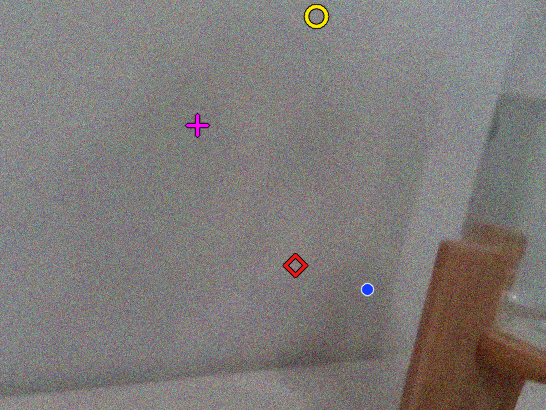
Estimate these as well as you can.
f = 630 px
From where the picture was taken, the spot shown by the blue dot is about 537 millimetres away.
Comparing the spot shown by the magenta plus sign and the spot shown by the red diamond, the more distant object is the spot shown by the red diamond.
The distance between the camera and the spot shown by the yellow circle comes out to 425 millimetres.
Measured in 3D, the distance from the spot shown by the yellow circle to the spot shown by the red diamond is 182 millimetres.
